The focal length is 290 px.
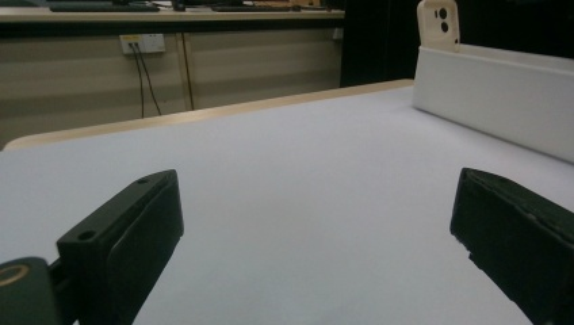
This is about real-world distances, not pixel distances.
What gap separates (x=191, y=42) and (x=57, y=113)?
0.637m

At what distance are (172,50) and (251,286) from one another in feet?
4.521

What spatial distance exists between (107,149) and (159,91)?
1168mm

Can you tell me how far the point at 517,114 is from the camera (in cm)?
35.5

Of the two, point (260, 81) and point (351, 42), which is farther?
point (260, 81)

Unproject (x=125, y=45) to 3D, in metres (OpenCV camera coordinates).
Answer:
(-0.662, -0.480, 1.197)

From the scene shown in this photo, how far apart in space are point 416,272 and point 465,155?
0.210m

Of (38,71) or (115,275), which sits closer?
(115,275)

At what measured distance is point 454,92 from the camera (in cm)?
41.3

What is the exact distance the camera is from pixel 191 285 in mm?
181

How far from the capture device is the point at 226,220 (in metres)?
0.233

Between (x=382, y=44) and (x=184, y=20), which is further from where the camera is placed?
(x=382, y=44)

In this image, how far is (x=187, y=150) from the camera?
1.076ft

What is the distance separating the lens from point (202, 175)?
0.288 metres

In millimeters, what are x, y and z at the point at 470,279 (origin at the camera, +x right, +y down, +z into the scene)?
(122, 78, 192)

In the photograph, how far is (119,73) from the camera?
1.251 metres

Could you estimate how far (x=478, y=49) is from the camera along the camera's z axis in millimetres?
452
